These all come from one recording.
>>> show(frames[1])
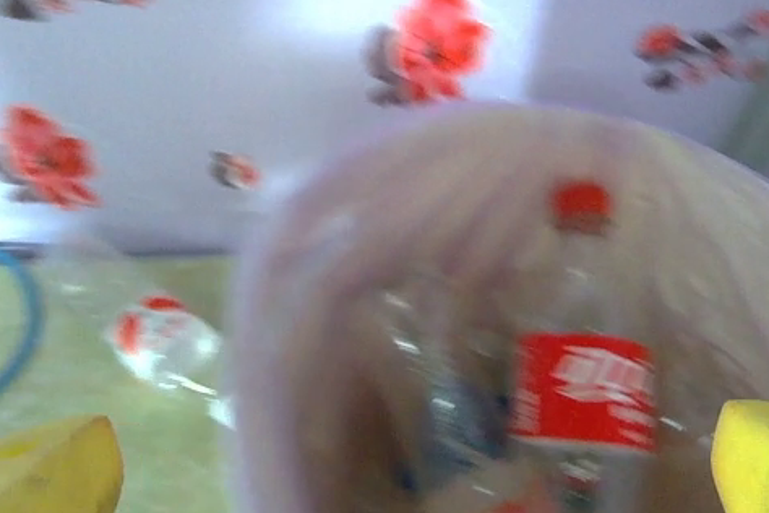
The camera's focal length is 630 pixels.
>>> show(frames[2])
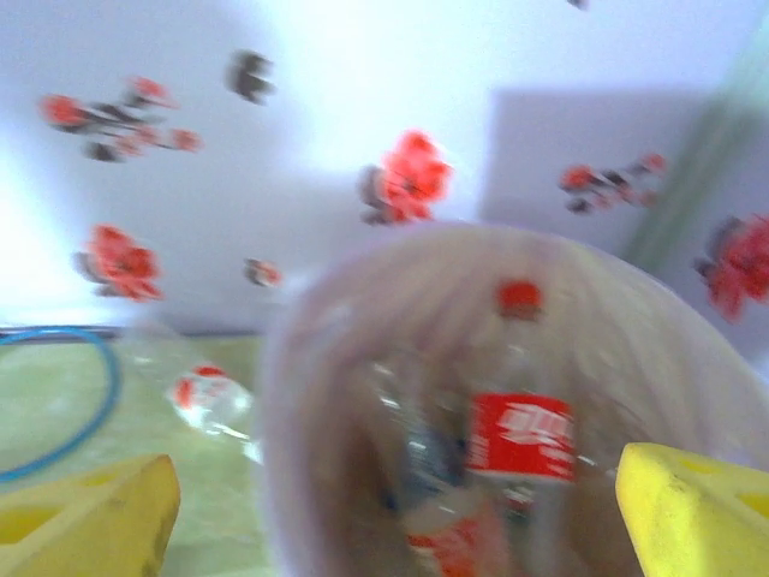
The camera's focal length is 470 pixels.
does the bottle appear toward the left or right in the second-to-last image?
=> right
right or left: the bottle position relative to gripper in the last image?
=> right
